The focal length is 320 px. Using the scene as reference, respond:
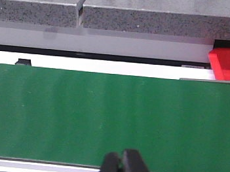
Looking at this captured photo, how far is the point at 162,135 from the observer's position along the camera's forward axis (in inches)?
11.16

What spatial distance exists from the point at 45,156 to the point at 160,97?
0.451 ft

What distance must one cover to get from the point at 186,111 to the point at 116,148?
90mm

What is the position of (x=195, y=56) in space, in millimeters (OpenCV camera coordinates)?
(139, -52, 554)

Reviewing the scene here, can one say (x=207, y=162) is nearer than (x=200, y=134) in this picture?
Yes

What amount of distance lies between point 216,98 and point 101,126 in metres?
0.130

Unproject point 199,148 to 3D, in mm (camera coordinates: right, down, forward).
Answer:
(71, 52, 271)

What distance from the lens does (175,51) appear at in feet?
1.823

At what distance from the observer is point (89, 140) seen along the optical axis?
275 mm

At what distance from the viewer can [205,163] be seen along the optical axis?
0.839 ft

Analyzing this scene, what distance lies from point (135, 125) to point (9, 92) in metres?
0.136

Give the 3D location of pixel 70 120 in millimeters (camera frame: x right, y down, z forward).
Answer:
(-41, 32, 298)

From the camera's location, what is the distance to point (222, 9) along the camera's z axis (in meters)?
0.524

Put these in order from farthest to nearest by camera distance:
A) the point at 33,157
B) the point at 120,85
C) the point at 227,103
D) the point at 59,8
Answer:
1. the point at 59,8
2. the point at 120,85
3. the point at 227,103
4. the point at 33,157

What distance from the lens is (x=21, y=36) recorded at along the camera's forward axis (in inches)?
22.11

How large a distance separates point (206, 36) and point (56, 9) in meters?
0.243

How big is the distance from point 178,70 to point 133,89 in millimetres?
214

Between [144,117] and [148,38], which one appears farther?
[148,38]

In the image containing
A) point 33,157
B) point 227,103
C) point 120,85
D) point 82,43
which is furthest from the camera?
point 82,43

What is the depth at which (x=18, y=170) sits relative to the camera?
10.02 inches

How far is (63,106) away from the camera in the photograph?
1.042 feet

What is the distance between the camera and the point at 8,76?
36.1 centimetres
